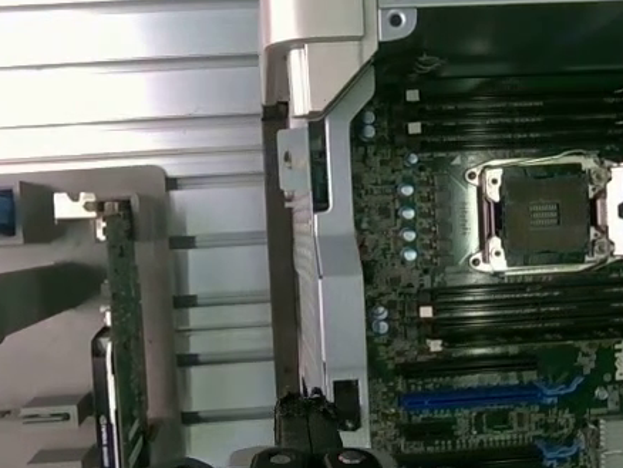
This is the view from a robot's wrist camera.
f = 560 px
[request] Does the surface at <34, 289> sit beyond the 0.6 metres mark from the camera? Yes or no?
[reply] no
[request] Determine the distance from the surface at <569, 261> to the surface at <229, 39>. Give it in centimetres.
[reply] Around 26.8 centimetres.
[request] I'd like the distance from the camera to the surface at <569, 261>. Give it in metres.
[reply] That's 0.375 metres.
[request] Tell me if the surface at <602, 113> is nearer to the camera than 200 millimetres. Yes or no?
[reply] no
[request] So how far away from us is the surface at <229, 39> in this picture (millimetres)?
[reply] About 373 millimetres.
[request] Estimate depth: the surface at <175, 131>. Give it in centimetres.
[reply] It's 37.1 centimetres away.
